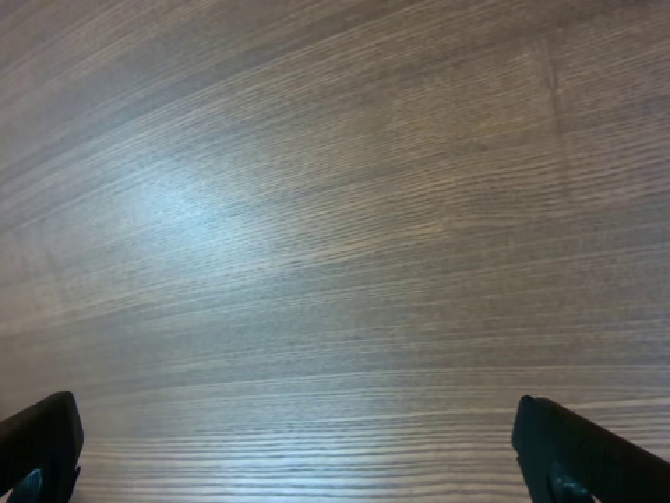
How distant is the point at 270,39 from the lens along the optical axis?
31.8 centimetres

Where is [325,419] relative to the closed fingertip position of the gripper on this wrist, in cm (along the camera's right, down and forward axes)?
(-0.1, 9.5, 25.5)

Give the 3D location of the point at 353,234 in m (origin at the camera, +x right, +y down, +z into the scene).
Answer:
(0.013, -0.012, 0.321)

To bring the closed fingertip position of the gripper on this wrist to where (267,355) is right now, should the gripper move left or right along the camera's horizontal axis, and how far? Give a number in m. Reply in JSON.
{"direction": "left", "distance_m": 0.048}

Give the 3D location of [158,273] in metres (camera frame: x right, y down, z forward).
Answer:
(-0.152, 0.019, 0.380)

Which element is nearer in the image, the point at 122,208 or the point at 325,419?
the point at 325,419

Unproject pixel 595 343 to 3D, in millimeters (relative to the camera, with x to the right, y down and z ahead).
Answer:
(158, 56, 284)

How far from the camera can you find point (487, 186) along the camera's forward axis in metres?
0.29

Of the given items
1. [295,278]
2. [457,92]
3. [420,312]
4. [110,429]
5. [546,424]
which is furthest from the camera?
[110,429]

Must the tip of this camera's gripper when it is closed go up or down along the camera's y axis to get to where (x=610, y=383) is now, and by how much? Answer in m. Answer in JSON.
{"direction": "down", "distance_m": 0.046}

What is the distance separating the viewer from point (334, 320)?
336mm

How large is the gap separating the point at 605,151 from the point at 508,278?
0.09 metres

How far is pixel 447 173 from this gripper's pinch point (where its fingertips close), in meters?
0.23

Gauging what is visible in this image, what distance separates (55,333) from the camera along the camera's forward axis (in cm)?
43.2

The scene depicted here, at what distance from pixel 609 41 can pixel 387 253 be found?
0.17 m

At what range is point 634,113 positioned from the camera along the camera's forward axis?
0.854 feet

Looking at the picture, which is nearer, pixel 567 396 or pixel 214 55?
pixel 567 396

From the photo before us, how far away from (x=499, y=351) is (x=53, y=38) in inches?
17.34

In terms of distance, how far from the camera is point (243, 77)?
0.33 m

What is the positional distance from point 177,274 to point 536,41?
30.5 cm

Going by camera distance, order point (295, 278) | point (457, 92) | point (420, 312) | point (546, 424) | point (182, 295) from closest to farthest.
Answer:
1. point (546, 424)
2. point (457, 92)
3. point (420, 312)
4. point (295, 278)
5. point (182, 295)

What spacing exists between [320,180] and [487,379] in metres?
0.18

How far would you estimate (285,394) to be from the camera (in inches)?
14.10

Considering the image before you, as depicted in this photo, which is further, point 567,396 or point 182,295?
point 182,295

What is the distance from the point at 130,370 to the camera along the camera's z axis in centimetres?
40.7

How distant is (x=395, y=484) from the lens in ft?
1.11

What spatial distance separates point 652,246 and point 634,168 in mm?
46
